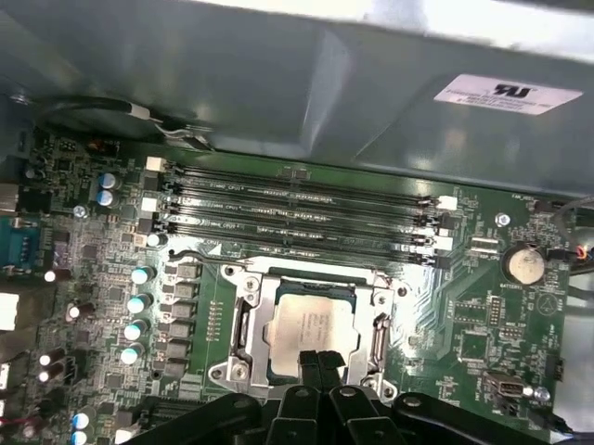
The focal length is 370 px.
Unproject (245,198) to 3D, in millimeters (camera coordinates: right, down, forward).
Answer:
(-26, -15, 196)

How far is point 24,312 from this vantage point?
171mm

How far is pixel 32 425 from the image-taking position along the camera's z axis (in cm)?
18.2

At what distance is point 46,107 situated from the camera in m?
0.134

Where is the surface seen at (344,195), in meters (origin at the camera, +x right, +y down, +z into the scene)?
(0.027, -0.017, 0.199)

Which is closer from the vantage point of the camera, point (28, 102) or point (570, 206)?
point (28, 102)

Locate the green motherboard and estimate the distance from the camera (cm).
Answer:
(463,314), 20.4 cm

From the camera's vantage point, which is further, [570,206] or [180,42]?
[570,206]

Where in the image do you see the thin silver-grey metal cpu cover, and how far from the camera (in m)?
(249, 321), 0.192 m

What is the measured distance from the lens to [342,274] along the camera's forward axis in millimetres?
198

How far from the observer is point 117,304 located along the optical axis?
19.5cm

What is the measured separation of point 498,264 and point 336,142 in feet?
0.399

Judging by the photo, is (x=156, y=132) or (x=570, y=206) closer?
(x=156, y=132)

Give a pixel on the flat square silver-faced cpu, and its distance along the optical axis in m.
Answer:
(310, 324), 0.191 m

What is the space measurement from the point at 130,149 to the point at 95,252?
0.190ft

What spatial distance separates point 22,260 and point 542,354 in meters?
0.286

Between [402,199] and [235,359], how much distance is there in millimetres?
123

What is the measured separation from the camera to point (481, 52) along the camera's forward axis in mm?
73

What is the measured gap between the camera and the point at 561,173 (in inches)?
6.44

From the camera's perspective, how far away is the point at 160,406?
0.627ft
